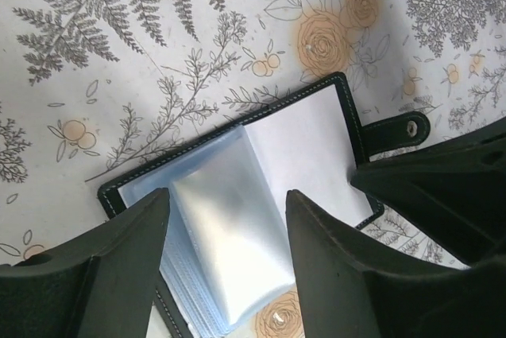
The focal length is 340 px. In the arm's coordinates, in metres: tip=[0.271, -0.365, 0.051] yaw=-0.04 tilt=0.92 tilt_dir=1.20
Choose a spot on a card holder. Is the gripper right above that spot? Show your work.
Card holder: at (398, 131)
Going straight down, the gripper lands at: (202, 184)
Error right in the image ~ 0.117 m
Error up in the image ~ 0.030 m
Image right, in the arm's axes = (cos(yaw), sin(yaw)) = (cos(-0.04), sin(-0.04)) = (0.999, -0.040)
Image up, in the arm's axes = (-sin(yaw), cos(yaw)) = (0.040, 0.999)
Move = error right * image right + error up * image up = 0.117 * (0.999, -0.040) + 0.030 * (0.040, 0.999) = (0.118, 0.025) m
Goal = tip + move = (0.271, -0.365) + (0.118, 0.025) = (0.389, -0.340) m
Length of the move = sqrt(0.118**2 + 0.025**2) = 0.121 m
Lined up (within 0.02 m)? 0.121 >= 0.02, so no
